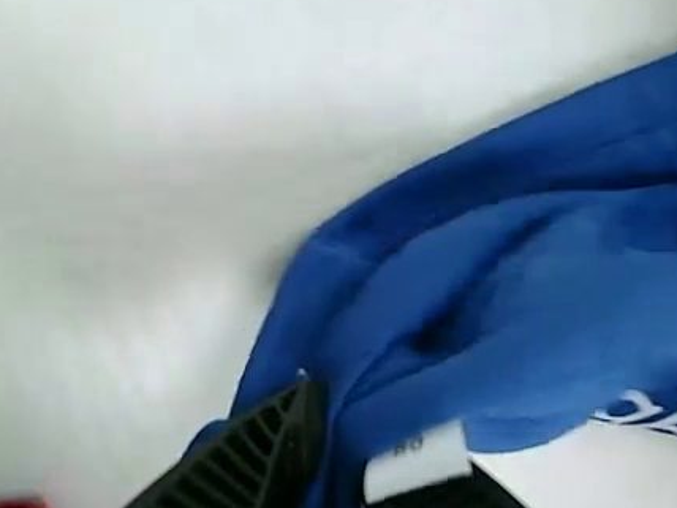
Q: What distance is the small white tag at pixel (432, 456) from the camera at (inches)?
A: about 4.2 in
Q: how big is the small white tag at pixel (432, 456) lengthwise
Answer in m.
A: about 0.016 m
